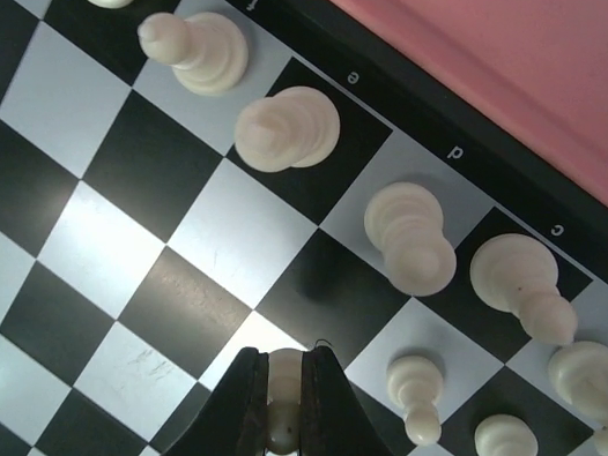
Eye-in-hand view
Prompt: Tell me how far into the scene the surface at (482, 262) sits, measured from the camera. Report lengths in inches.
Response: 4.5 in

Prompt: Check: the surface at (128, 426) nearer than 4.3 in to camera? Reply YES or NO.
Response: NO

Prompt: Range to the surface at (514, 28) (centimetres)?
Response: 11.6 cm

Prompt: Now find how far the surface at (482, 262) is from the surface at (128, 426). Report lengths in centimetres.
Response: 12.3 cm

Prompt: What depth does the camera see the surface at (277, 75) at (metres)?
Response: 0.114 m

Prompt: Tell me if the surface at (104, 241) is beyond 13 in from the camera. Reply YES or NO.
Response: NO

